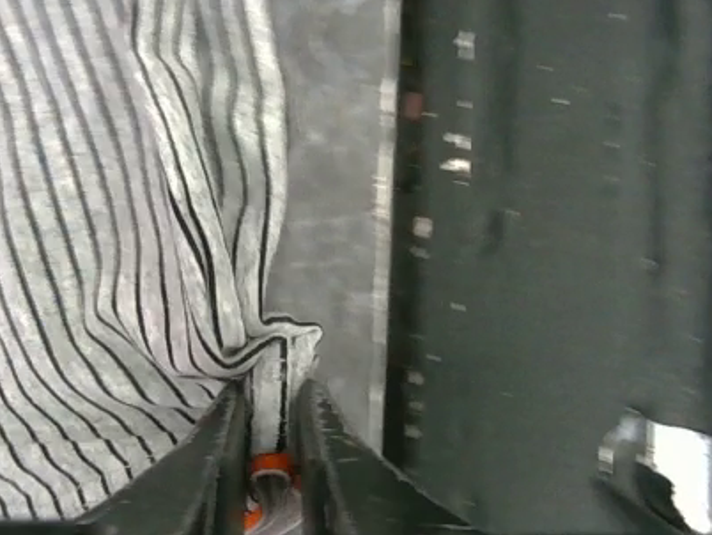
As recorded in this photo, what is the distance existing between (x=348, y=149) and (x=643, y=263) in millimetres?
65

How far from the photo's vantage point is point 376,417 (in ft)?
0.497

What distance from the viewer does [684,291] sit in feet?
0.475

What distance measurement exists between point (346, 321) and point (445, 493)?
0.043 meters

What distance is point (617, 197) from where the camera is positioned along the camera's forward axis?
0.147m

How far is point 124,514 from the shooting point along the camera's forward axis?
0.251ft

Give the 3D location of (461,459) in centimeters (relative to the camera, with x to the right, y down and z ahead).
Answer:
(2.2, 4.1, 14.8)

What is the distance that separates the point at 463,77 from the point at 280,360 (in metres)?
0.072

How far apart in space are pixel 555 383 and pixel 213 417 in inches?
2.81

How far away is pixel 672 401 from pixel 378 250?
67 mm

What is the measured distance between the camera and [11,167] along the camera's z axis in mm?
161

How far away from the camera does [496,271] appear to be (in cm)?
15.0

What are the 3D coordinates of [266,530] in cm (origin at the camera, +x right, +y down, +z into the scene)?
(-2.0, 5.8, 15.0)

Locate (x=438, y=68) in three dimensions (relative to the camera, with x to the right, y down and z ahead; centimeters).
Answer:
(1.7, -4.2, 15.4)

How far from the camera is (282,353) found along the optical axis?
0.150m

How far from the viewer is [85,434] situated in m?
0.157

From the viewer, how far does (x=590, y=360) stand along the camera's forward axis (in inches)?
5.76

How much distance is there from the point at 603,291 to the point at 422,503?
78 millimetres
